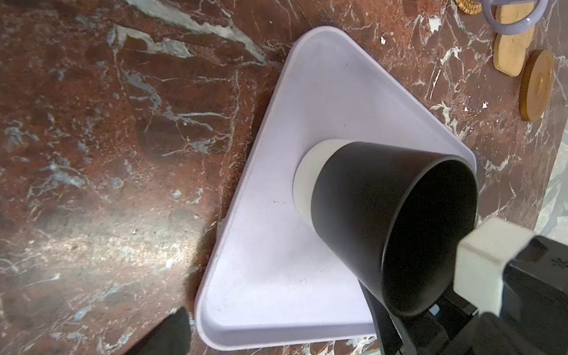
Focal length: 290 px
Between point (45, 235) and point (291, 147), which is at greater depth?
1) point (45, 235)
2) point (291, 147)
2)
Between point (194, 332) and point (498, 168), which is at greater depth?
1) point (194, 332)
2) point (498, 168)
2)
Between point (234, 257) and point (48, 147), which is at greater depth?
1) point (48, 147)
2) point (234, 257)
2)
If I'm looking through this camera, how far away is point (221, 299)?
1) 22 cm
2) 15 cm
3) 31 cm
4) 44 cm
1)
